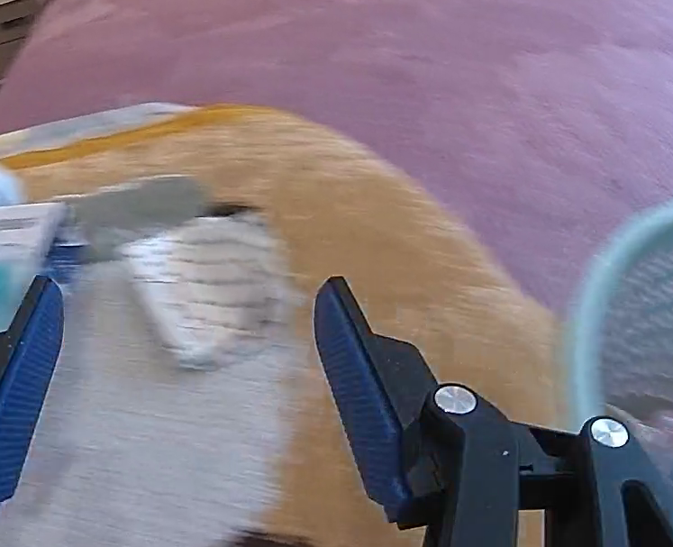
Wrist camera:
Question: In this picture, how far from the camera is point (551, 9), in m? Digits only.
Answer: 0.926

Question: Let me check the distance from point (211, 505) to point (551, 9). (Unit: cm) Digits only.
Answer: 103.2

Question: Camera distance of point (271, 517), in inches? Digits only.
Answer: 8.2

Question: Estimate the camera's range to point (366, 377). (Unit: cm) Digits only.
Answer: 9.4

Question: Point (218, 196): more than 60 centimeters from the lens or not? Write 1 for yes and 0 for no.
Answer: 0

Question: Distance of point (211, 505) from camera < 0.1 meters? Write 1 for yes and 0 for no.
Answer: 0

